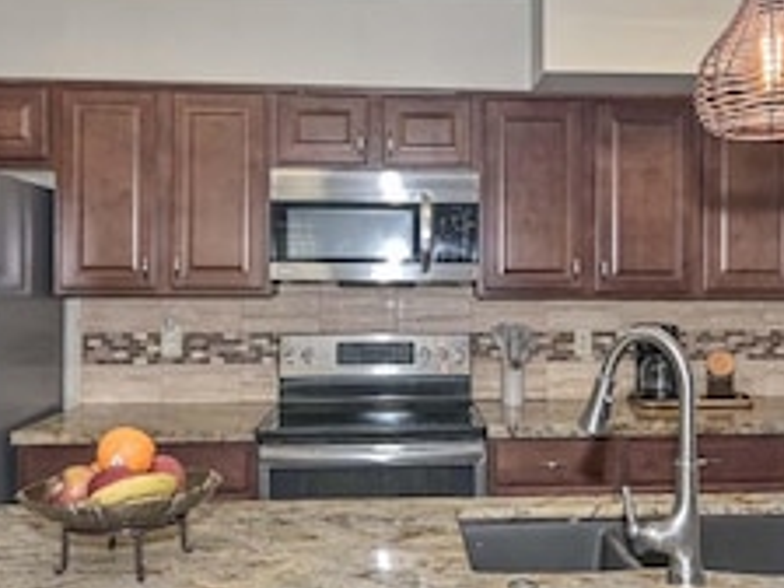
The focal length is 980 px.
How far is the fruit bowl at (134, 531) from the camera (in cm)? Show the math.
Edge pixels: (19, 497), (222, 483)
Real size ≈ 30.1 cm
Size in the image = √((222 - 19)² + (497 - 483)²) = 203 px
Distance = focal length · real size / size in the image = 980 · 30.1 / 203 = 145.3 cm
